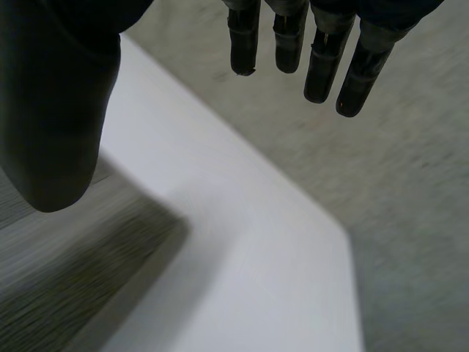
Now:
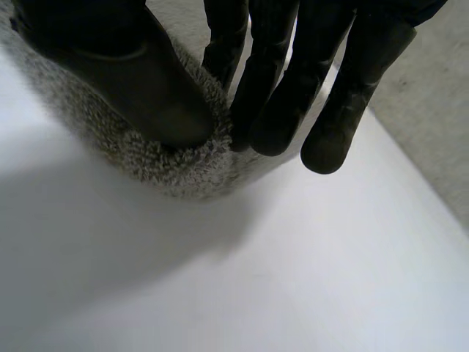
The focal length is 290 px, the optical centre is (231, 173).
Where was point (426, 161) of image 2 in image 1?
[258, 138]
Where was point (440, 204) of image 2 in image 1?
[275, 172]
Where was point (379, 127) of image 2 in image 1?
[212, 116]
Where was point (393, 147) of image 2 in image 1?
[227, 132]
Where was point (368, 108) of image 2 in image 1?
[200, 101]
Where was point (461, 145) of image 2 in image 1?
[277, 119]
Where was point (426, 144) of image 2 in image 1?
[254, 124]
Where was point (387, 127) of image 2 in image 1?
[220, 115]
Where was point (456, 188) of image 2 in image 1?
[285, 155]
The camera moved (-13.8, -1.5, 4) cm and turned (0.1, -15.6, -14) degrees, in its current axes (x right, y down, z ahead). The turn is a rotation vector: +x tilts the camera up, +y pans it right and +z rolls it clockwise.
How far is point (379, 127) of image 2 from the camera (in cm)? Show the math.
In image 1: (212, 116)
Lens distortion: small
With the camera's turn undone = (212, 116) rotated by (-0.1, 15.6, 14) degrees = (306, 122)
Shift in x = 306 - 379 = -73 px
Pixels from centre = 306 - 231 = 75 px
Depth = (focal length * move right - pixels from centre * move ahead) / shift = (290 * (-13.8) - 75 * 4) / (-73) = (-4002 - 300) / (-73) = -4302 / (-73) = 58.9 cm
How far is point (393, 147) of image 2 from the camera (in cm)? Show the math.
In image 1: (227, 132)
Lens distortion: small
With the camera's turn undone = (227, 132) rotated by (-0.1, 15.6, 14) degrees = (317, 141)
Shift in x = 317 - 393 = -76 px
Pixels from centre = 317 - 231 = 86 px
Depth = (focal length * move right - pixels from centre * move ahead) / shift = (290 * (-13.8) - 86 * 4) / (-76) = (-4002 - 344) / (-76) = -4346 / (-76) = 57.2 cm
